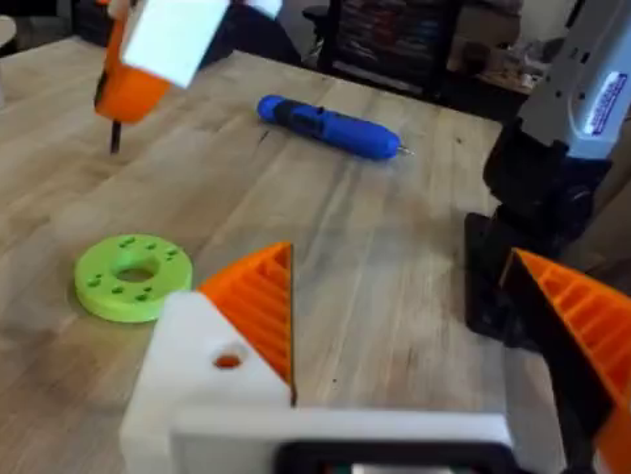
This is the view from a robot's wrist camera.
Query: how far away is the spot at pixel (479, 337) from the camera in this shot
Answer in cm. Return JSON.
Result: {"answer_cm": 42.4}
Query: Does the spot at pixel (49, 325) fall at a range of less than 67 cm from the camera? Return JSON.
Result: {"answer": true}
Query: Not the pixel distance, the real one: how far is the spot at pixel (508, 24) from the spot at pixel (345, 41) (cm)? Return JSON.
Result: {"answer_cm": 61.0}
